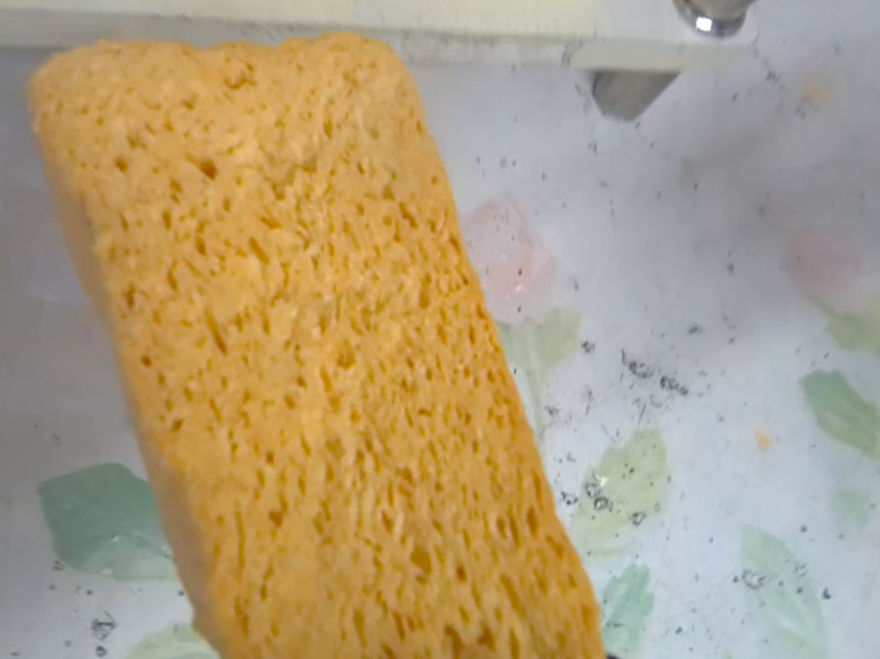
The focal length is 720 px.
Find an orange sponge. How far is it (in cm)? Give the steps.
Pixel: (316, 400)
Edge pixels: (163, 520), (520, 398)
Span in pixels = √((520 − 163)² + (520 − 398)²) = 377 px
Actual span ≈ 4.6 cm
Distance = focal length × actual span / span in pixels = 720 × 4.6 / 377 = 8.8 cm
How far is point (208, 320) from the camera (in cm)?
8.8
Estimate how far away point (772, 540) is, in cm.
28.5
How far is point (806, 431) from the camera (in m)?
0.303
